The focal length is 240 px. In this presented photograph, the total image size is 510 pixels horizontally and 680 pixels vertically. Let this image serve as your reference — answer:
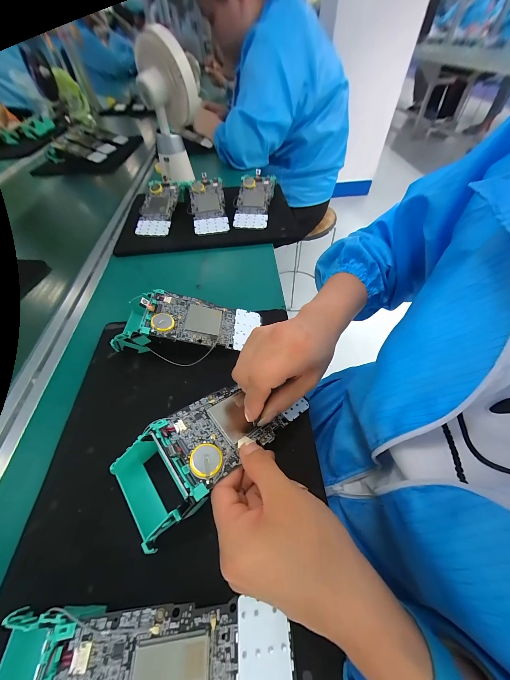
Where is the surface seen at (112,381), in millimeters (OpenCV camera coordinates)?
(-160, 47, 269)

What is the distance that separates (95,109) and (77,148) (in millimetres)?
843

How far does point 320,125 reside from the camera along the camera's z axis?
2.467ft

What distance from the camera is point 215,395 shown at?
22.7 centimetres

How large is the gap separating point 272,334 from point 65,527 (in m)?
0.226

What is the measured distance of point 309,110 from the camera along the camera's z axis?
2.338 feet

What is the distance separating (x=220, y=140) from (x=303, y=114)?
28.1cm

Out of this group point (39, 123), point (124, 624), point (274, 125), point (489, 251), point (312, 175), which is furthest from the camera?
point (39, 123)

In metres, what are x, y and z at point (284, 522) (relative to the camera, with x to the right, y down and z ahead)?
(0.017, 0.104, 0.135)

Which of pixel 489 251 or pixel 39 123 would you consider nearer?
pixel 489 251

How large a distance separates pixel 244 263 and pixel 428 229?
29.8 centimetres

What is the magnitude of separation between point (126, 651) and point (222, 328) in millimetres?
243

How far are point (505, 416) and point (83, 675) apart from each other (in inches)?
10.29

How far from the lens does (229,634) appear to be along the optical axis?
0.145 metres

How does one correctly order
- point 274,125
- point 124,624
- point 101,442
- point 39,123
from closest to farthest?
point 124,624, point 101,442, point 274,125, point 39,123

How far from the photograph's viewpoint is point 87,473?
0.216 metres

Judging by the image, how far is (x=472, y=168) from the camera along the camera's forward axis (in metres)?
0.183

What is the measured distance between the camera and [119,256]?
0.431m

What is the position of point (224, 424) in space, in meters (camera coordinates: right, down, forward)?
(-0.031, 0.085, 0.242)

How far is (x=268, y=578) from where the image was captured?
0.128 meters

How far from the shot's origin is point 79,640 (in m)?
0.128

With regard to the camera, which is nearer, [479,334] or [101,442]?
[479,334]

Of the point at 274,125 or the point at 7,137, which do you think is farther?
the point at 7,137
